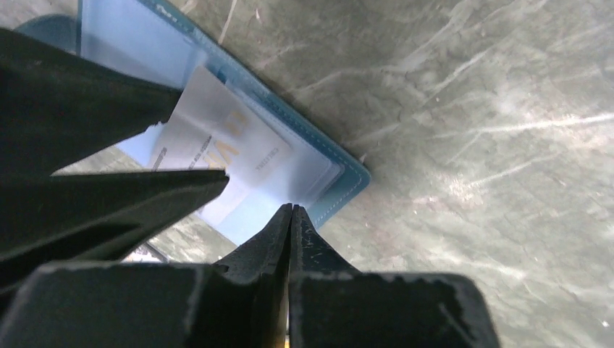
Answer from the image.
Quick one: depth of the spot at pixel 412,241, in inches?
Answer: Looks like 6.0in.
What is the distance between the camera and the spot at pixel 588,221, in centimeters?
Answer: It's roughly 11.3cm from the lens.
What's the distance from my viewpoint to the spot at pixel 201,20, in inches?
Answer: 5.2in or so.
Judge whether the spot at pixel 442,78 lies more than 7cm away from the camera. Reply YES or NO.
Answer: YES
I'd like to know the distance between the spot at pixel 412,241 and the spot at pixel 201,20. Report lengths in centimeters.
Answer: Close to 13.9cm.
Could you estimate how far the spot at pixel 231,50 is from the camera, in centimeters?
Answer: The depth is 13.5cm.
